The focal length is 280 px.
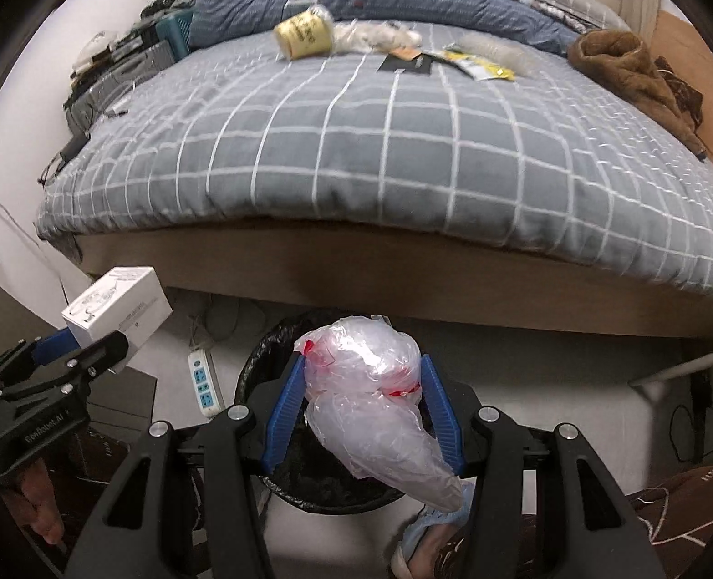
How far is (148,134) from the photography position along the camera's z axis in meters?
0.240

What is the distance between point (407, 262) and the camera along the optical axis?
0.272 metres

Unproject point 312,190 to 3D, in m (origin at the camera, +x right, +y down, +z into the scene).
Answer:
(-0.032, -0.072, 0.192)

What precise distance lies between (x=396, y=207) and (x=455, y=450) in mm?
163

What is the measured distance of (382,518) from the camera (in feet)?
1.442

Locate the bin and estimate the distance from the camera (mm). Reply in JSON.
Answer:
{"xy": [259, 363], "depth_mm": 378}

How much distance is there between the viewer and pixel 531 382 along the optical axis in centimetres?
54.3

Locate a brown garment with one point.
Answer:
(633, 76)

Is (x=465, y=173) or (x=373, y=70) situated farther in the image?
(x=373, y=70)

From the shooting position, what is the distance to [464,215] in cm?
18.3

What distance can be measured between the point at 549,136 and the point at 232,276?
40.4 centimetres

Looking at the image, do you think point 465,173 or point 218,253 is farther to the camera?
point 218,253

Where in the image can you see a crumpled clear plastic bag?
(369,390)

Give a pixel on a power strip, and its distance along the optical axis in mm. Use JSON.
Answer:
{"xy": [203, 381], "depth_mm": 587}

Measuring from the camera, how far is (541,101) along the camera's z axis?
8.10 inches

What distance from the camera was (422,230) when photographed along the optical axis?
0.206 meters

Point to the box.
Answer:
(116,307)

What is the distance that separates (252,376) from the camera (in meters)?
0.369

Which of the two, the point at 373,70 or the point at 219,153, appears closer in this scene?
the point at 219,153

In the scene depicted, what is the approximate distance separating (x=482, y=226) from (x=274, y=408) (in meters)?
0.178

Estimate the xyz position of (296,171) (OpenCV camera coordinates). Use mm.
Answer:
(-44, -86, 189)

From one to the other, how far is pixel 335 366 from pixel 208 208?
193 millimetres
